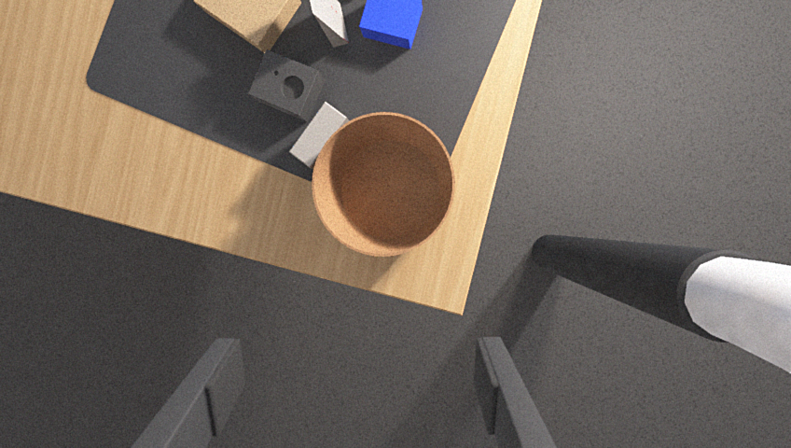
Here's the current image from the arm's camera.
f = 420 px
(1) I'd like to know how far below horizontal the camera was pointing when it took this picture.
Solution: ~84°
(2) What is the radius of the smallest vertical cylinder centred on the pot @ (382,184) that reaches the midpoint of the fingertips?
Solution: ~83 millimetres
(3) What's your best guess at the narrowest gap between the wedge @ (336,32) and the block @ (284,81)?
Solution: ~36 millimetres
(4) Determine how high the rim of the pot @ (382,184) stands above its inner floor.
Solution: ~60 millimetres
